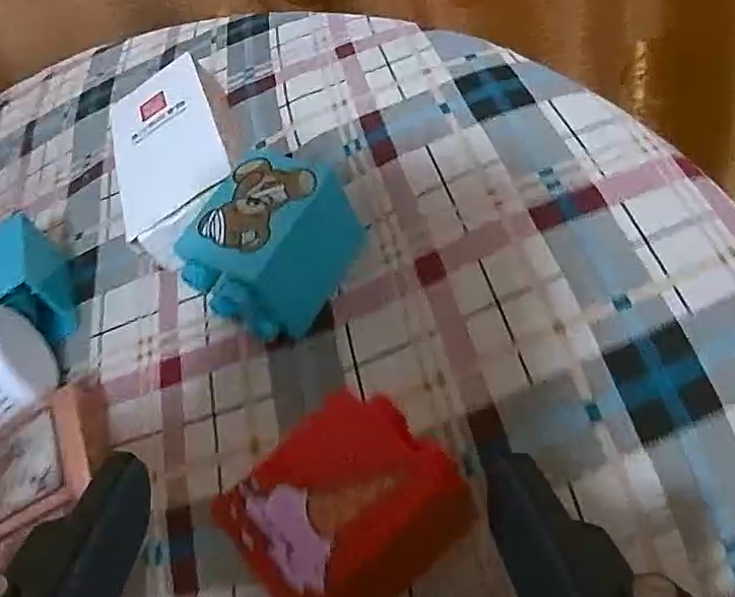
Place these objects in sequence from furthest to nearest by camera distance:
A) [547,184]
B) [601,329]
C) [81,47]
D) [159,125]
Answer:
[81,47] → [159,125] → [547,184] → [601,329]

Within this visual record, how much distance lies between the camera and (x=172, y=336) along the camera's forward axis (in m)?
0.186

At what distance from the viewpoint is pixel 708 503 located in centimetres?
11.2

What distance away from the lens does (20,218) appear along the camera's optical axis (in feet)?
0.640

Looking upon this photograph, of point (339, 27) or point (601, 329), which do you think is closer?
point (601, 329)

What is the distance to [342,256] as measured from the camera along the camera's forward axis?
6.90 inches

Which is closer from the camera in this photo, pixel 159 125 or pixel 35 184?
pixel 159 125

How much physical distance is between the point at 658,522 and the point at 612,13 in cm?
52.0

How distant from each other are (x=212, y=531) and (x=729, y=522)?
121 mm

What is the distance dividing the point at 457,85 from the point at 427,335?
9.2 cm

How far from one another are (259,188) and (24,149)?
18.1cm

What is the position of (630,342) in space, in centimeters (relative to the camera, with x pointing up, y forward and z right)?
(-1.0, 13.7, 6.2)

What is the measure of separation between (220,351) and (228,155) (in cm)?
6.0

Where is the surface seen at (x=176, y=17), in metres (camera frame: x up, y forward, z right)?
(0.166, 0.329, -0.110)

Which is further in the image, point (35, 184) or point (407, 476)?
point (35, 184)

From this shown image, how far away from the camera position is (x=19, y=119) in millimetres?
286

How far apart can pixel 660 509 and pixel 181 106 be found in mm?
189

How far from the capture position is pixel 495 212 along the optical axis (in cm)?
16.8

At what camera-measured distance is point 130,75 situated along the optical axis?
27.2 centimetres

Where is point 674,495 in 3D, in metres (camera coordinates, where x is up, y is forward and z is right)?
(-0.041, 0.115, 0.065)

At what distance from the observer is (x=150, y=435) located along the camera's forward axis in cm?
16.8

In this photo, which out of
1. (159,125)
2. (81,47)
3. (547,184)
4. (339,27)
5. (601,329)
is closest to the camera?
(601,329)

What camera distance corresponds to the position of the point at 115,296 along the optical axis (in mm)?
203
